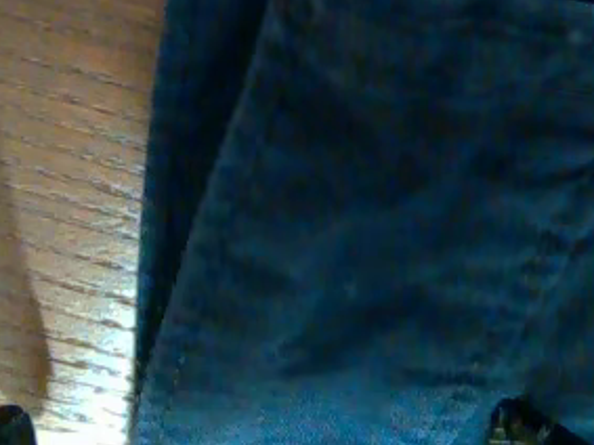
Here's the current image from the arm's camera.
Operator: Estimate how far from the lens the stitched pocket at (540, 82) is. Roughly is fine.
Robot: 3 in
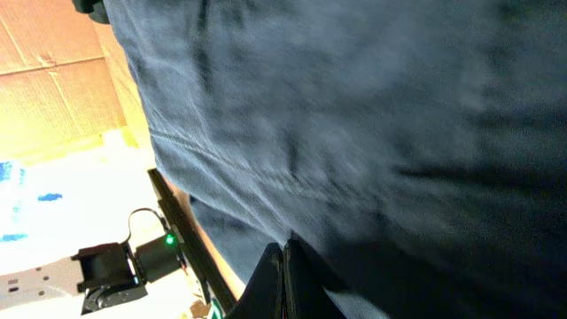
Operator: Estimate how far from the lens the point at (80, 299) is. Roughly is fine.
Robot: 14 in
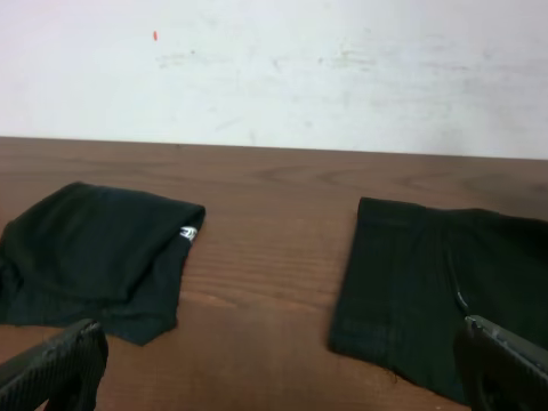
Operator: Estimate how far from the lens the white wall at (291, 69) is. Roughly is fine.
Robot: 21 in
